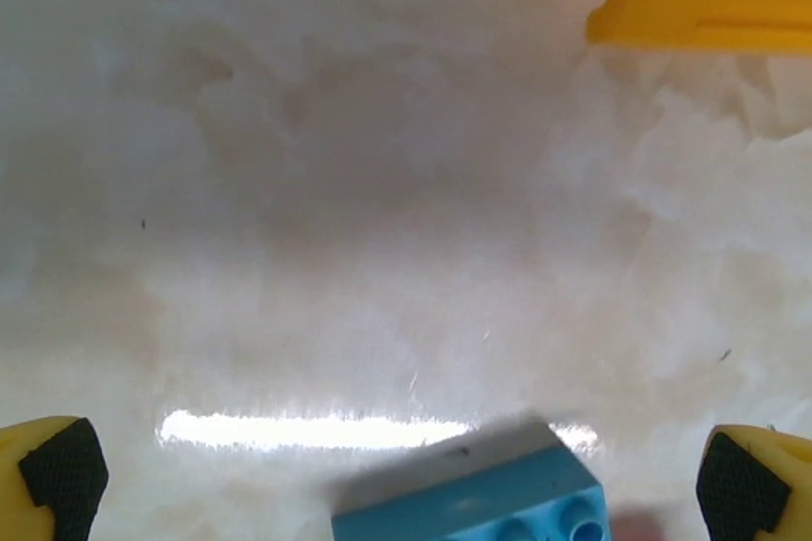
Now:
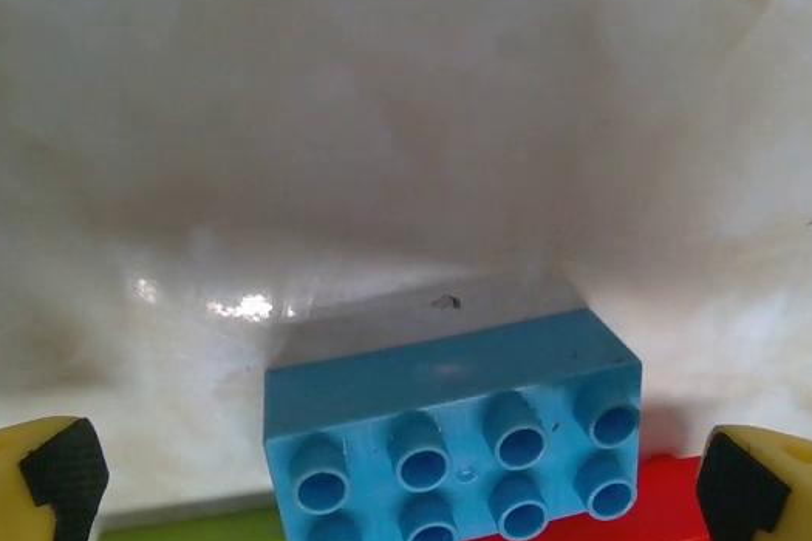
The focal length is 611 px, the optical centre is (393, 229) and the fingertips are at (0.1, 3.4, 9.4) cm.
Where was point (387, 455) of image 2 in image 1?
out of view
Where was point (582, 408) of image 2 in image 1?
[564, 525]
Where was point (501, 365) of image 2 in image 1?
[503, 496]
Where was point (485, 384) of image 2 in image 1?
[492, 512]
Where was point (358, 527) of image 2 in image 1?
out of view
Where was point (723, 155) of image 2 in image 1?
[642, 323]
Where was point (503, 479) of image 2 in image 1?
out of view
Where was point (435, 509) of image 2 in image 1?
out of view
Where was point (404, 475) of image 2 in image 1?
out of view
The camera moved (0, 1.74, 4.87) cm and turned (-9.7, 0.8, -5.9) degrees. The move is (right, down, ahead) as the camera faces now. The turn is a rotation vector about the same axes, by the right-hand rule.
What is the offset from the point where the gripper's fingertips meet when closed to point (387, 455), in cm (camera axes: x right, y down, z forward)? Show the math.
Same point in image 1: out of view, so can't triangulate
Depth by eye: about 9.9 cm
Right of the camera = (x - centre x) * depth / focal length = (387 - 393) * 9.9 / 611 = -0.1 cm
Down from the camera = (y - centre y) * depth / focal length = (455 - 229) * 9.9 / 611 = 3.7 cm
Offset = (right, down, depth) - fingertips = (-0.1, 3.7, 9.9) - (0.1, 3.4, 9.4) = (-0.2, 0.3, 0.5) cm
If I closed now, would that point be between the fingertips? yes
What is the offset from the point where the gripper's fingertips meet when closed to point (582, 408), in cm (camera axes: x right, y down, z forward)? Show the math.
Same point in image 1: (564, 525)
Lens distortion: small
Without the rotation = (564, 525) rotated by (9.7, -0.8, 5.9) degrees = (520, 419)
Parallax in x = 520 - 582 = -62 px
Pixels from centre = 520 - 393 = 127 px
Depth = (focal length * move right - pixels from centre * move ahead) / parallax = (611 * 0 - 127 * 4.87) / (-62) = (0 - 618.49) / (-62) = -618.49 / (-62) = 10.0 cm
Right of the camera = (x - centre x) * depth / focal length = (582 - 393) * 10.0 / 611 = 3.1 cm
Down from the camera = (y - centre y) * depth / focal length = (408 - 229) * 10.0 / 611 = 2.9 cm
Offset = (right, down, depth) - fingertips = (3.1, 2.9, 10.0) - (0.1, 3.4, 9.4) = (3.0, -0.5, 0.6) cm
If I closed now, would that point be between the fingertips? maybe
